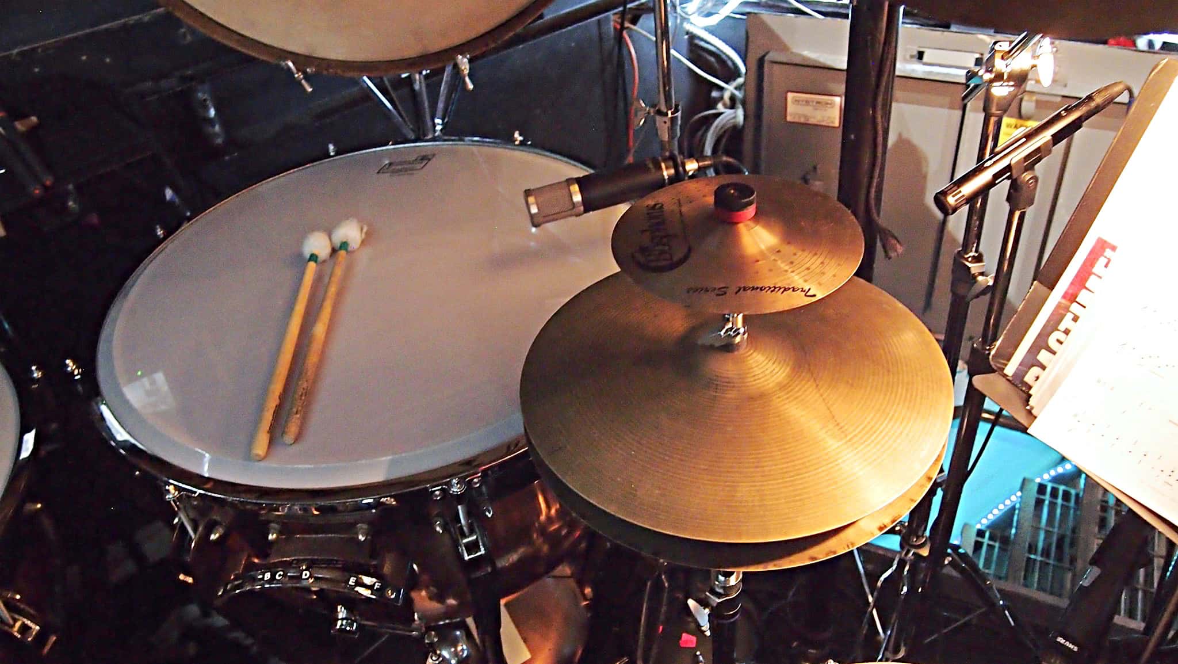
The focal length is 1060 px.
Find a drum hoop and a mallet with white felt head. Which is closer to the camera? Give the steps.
Drum hoop: at (297, 494), depth ≈ 110.9 cm
Mallet with white felt head: at (290, 340), depth ≈ 123.3 cm
Comparison: 110.9 < 123.3
Closer: drum hoop
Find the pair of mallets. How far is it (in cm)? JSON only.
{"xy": [318, 333], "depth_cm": 124.3}
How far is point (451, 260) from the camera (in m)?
1.371
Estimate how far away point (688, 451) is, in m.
0.986
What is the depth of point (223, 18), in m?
0.948
